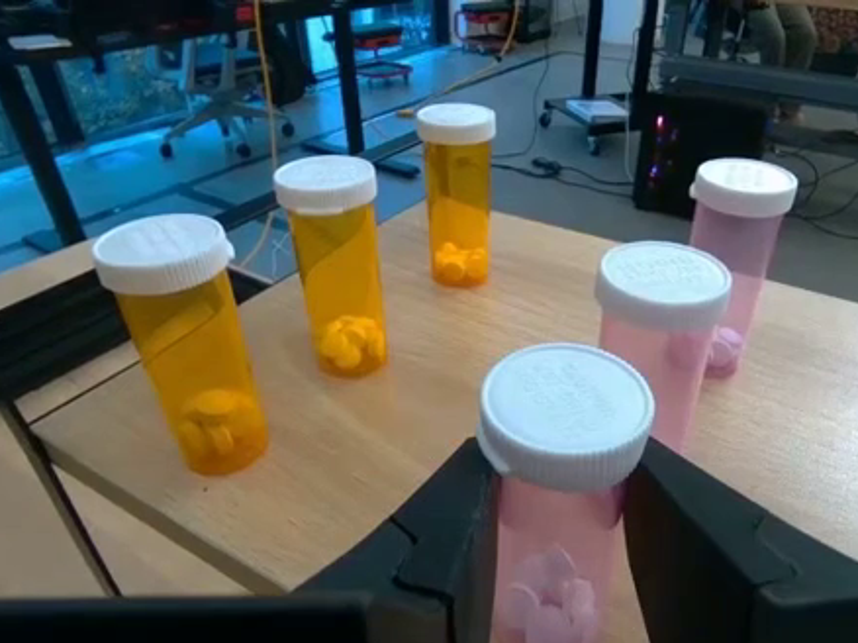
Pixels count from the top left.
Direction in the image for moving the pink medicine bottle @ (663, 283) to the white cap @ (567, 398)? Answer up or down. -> down
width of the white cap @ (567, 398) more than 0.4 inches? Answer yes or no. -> yes
